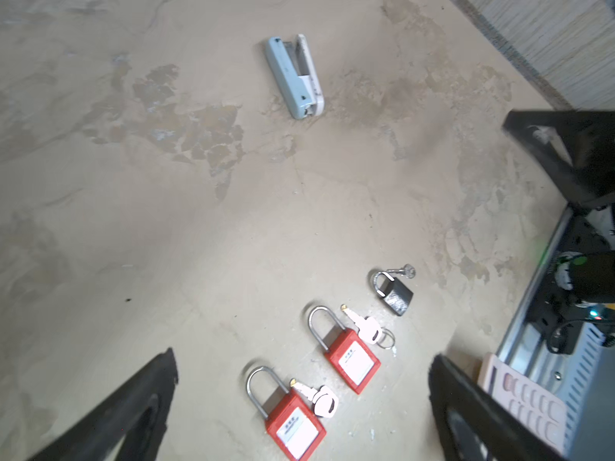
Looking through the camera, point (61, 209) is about 24.8 centimetres away.
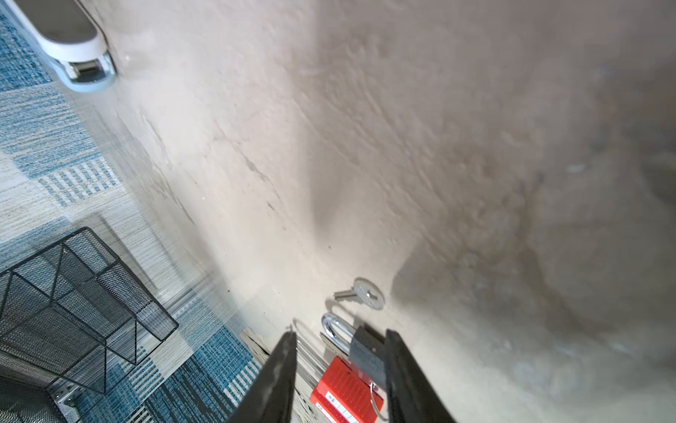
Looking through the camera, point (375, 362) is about 12.7 centimetres away.
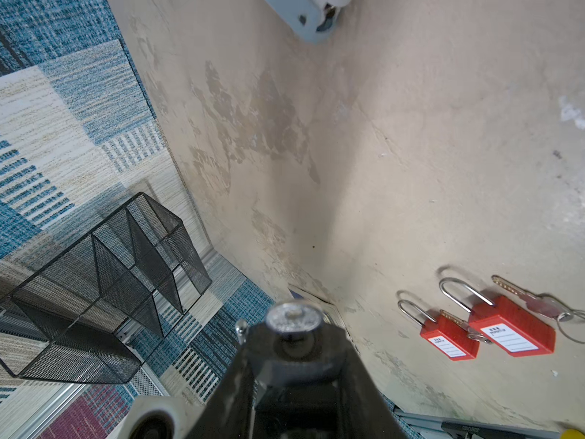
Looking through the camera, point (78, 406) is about 66.9 centimetres away.
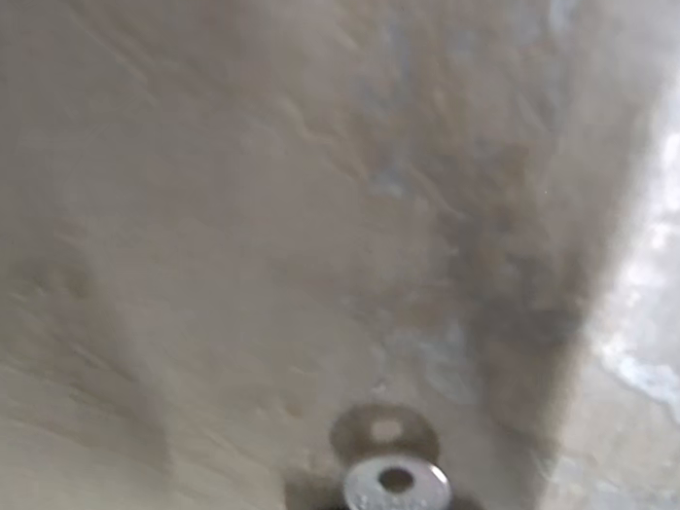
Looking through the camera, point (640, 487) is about 9.6 centimetres away.
